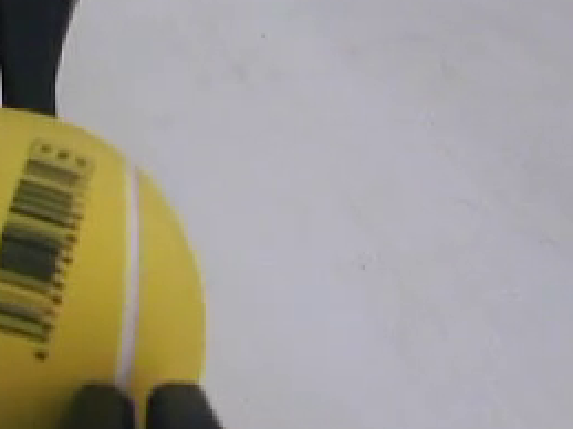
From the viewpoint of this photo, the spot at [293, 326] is 11.4 inches away.
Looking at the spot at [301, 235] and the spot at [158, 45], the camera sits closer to the spot at [301, 235].
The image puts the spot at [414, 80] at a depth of 14.1 inches.
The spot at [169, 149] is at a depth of 13.5 inches.
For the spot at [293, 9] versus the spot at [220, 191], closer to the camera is the spot at [220, 191].
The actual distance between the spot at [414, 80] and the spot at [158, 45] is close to 3.6 inches.
